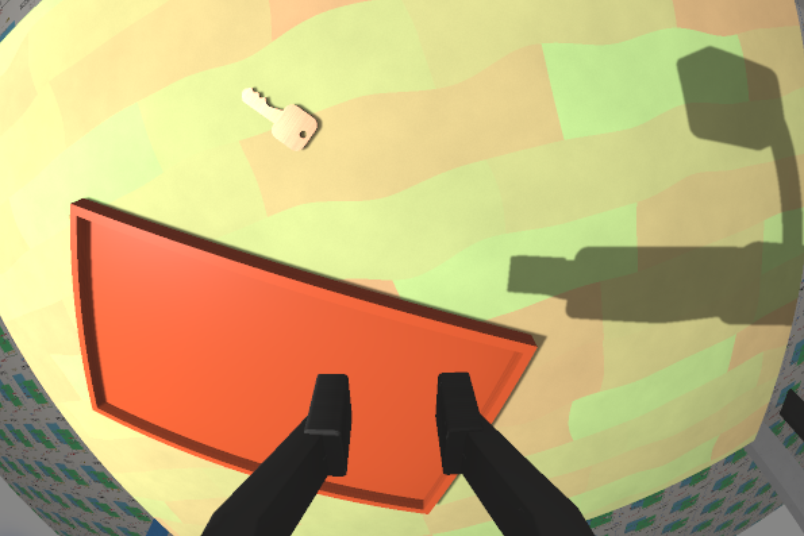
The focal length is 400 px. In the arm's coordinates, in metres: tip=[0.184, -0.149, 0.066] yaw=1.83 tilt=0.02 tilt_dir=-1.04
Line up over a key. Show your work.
Key: at (284, 120)
Where the gripper would land: (395, 262)
Gap right in the picture ≈ -0.057 m
Gap up in the picture ≈ 0.080 m
Picture right, in the arm's axes = (cos(yaw), sin(yaw)) = (cos(1.83), sin(1.83)) = (-0.256, 0.967)
Picture up, in the arm's axes = (-sin(yaw), cos(yaw)) = (-0.967, -0.256)
Move = gap right × picture right + gap up × picture up = -0.057 × (-0.256, 0.967) + 0.080 × (-0.967, -0.256) = (-0.063, -0.076) m
Goal = tip + move = (0.184, -0.149) + (-0.063, -0.076) = (0.121, -0.225) m
Distance to move = √((-0.063)² + (-0.076)²) = 0.099 m
Lined up before moving (within 0.02 m)? 0.099 ≥ 0.02, so no
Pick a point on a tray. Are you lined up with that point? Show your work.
Tray: at (266, 353)
Where the gripper would land: (395, 262)
Gap right in the picture ≈ -0.085 m
Gap up in the picture ≈ -0.062 m
Picture right, in the arm's axes = (cos(yaw), sin(yaw)) = (cos(1.83), sin(1.83)) = (-0.256, 0.967)
Picture up, in the arm's axes = (-sin(yaw), cos(yaw)) = (-0.967, -0.256)
Move = gap right × picture right + gap up × picture up = -0.085 × (-0.256, 0.967) + (-0.062) × (-0.967, -0.256) = (0.082, -0.066) m
Goal = tip + move = (0.184, -0.149) + (0.082, -0.066) = (0.266, -0.215) m
Distance to move = √(0.082² + (-0.066)²) = 0.105 m
Lined up (within 0.02 m)? 0.105 ≥ 0.02, so no
